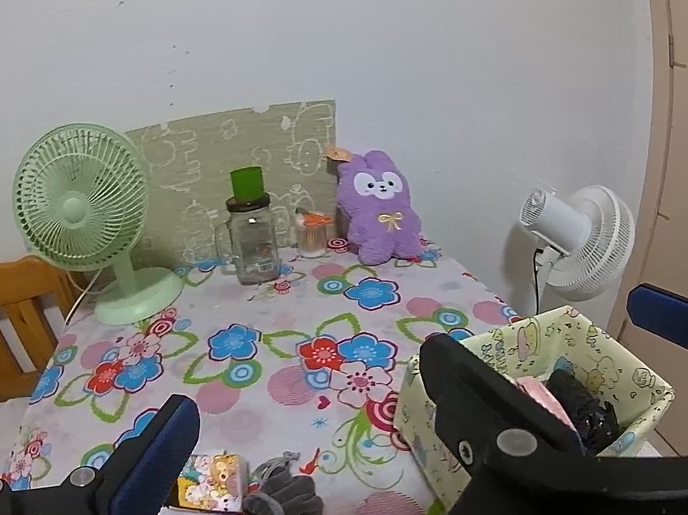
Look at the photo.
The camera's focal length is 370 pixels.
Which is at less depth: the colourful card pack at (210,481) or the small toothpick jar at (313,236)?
Pretty sure it's the colourful card pack.
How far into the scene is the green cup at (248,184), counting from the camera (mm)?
I'd say 546 mm.
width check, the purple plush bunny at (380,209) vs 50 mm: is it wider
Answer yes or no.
yes
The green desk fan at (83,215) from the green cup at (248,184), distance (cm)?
That's roughly 25.6 cm.
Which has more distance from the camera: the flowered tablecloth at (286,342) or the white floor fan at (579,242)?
I think the white floor fan.
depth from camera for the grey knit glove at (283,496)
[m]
Its depth is about 0.254 m.
